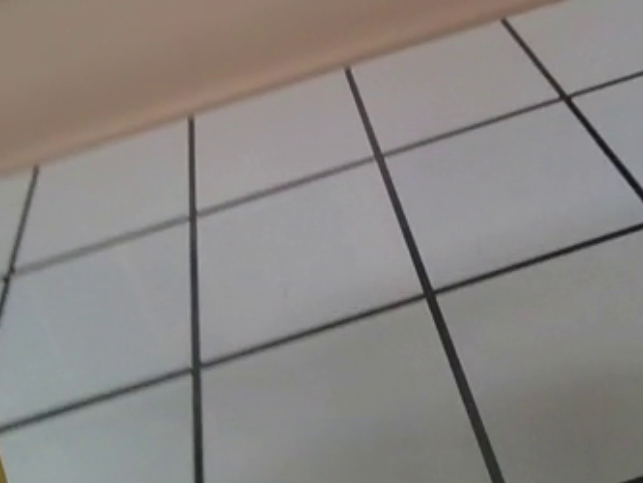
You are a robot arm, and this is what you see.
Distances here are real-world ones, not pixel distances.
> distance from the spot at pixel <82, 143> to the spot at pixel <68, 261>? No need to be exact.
0.13 metres.
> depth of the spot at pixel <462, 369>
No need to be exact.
0.28 metres.
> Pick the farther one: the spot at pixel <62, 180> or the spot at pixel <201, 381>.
The spot at pixel <62, 180>.
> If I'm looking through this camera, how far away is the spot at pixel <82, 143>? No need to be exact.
0.50 metres.
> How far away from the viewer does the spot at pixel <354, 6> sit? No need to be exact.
0.47 metres.
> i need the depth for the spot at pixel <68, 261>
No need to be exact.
0.40 metres.
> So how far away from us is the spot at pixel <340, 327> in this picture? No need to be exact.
0.31 metres.
